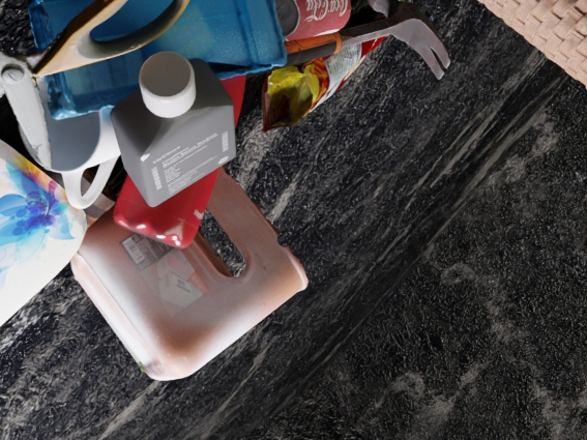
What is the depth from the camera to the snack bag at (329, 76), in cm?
113.2
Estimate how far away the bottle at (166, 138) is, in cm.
69.3
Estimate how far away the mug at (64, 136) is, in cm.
76.6
